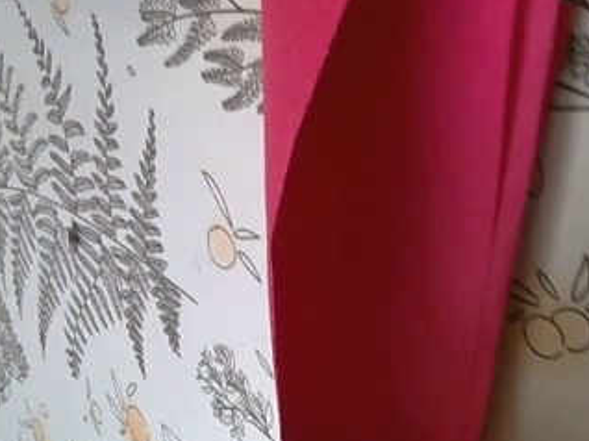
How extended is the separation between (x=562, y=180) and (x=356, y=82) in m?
0.028

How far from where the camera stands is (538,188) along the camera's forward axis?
77 millimetres

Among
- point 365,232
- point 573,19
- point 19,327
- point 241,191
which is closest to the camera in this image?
point 573,19

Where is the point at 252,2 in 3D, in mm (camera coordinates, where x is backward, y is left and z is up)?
(-108, 6, 33)

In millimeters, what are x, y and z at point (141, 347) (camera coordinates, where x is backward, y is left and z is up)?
(-162, 34, -28)

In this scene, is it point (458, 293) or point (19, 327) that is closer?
point (458, 293)

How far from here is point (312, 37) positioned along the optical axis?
9.1 cm

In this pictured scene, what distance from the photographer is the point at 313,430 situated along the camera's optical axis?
98 millimetres

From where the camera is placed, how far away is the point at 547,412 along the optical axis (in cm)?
8.1

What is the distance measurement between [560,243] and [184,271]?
8.1 centimetres

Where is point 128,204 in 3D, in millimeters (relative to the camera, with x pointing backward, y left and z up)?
(-153, 35, 3)

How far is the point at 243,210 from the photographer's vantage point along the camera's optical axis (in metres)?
0.121

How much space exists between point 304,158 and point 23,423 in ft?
0.650

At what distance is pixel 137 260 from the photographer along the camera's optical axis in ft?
0.509

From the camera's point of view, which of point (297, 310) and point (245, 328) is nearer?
point (297, 310)

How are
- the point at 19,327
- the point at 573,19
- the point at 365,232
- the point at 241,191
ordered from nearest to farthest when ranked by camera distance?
the point at 573,19
the point at 365,232
the point at 241,191
the point at 19,327

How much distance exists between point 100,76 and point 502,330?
103 millimetres

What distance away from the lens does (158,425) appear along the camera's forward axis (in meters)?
0.163

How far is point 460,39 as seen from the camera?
0.257 feet

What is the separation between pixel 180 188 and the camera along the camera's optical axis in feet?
0.444

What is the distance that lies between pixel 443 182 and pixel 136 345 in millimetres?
102

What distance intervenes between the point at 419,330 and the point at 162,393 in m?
0.085

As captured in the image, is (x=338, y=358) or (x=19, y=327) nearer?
(x=338, y=358)
